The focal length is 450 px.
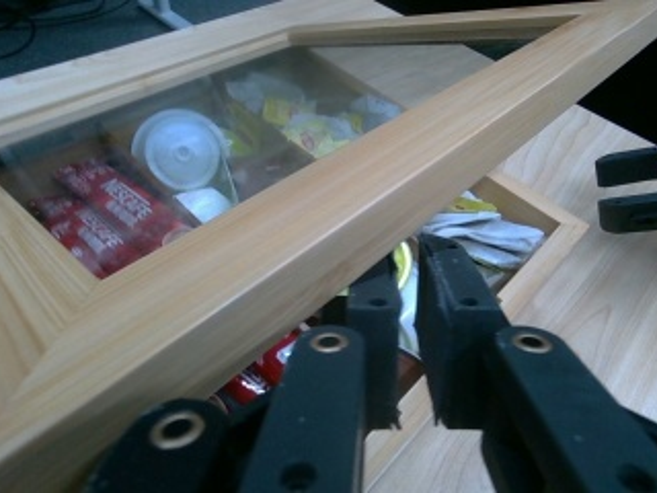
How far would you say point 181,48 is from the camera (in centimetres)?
44.0

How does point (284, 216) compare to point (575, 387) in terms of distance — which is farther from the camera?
point (284, 216)

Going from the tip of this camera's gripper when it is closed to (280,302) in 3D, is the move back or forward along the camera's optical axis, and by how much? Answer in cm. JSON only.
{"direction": "back", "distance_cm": 2.9}

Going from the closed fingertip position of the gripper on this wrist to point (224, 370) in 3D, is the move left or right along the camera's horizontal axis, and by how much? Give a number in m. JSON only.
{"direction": "left", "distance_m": 0.036}

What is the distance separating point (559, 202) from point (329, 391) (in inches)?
13.50

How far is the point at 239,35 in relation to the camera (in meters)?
0.466

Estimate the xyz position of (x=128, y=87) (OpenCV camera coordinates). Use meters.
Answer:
(-0.116, -0.092, 0.266)

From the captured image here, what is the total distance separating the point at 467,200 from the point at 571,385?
0.615ft

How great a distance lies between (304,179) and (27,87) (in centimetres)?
37.6

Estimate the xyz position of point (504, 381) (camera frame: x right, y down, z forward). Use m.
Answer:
(0.026, 0.020, 0.065)

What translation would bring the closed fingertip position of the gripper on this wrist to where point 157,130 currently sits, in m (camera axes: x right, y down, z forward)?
(-0.109, -0.070, 0.132)

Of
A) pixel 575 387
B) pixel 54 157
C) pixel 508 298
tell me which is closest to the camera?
pixel 575 387

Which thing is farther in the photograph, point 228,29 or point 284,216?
point 228,29

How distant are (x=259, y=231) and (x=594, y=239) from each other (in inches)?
12.31

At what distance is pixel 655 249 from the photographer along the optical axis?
12.60 inches

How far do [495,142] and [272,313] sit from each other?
0.291 ft

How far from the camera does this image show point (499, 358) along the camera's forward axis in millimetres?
67

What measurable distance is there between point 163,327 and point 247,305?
0.014 metres

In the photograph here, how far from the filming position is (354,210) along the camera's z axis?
9.1cm

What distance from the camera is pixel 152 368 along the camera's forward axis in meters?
0.073

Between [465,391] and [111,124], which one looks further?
[111,124]

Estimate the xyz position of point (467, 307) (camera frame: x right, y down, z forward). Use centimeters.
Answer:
(2.4, 1.1, 7.7)

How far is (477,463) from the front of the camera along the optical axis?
0.216 m

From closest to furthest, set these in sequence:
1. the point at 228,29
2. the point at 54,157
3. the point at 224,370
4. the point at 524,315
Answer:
the point at 224,370 → the point at 54,157 → the point at 524,315 → the point at 228,29

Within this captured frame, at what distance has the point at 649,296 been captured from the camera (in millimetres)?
290

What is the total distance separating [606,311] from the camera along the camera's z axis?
0.920ft

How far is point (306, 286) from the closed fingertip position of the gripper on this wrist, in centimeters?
3.4
